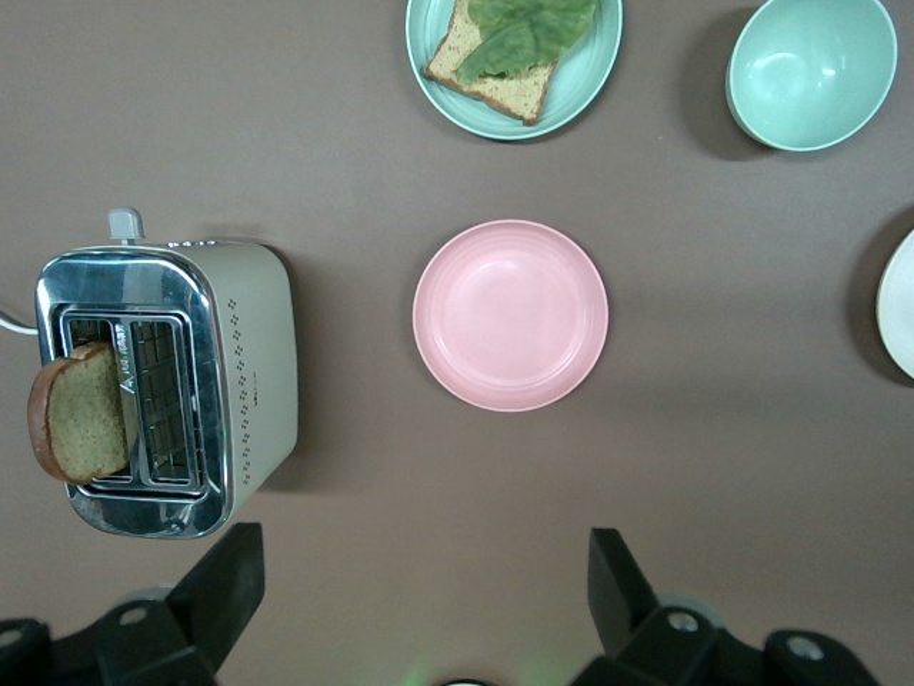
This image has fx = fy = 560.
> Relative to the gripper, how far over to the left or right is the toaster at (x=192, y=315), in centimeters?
From here, 19.8 centimeters to the left.
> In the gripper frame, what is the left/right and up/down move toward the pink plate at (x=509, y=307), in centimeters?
Shift 6.0 centimeters to the right and 6.8 centimeters up.
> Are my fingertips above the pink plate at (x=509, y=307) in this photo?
No.
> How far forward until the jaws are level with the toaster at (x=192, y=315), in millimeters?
Close to 267 millimeters.
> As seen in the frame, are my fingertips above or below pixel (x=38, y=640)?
In the frame, the fingertips are above pixel (x=38, y=640).
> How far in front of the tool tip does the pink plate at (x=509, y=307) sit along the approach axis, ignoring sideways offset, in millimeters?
Estimated 427 millimeters.
